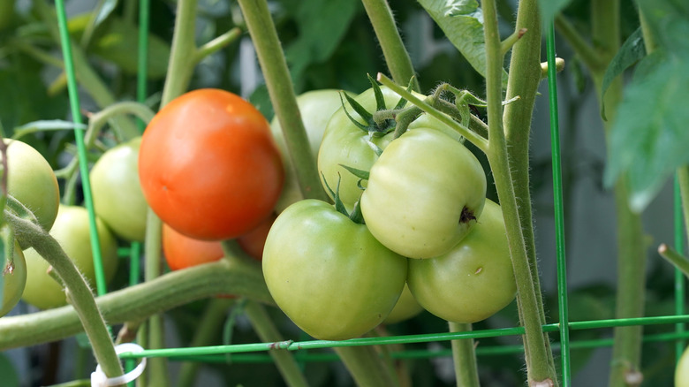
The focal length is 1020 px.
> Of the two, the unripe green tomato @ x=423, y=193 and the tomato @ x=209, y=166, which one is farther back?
The tomato
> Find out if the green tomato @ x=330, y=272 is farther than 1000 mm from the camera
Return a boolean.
False
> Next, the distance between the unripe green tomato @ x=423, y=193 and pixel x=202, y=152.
188 mm
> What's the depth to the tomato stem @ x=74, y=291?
499 mm
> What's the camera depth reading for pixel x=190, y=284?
611 mm
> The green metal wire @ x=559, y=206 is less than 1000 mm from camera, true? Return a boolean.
True
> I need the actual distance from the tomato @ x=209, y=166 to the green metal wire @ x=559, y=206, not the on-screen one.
214 mm
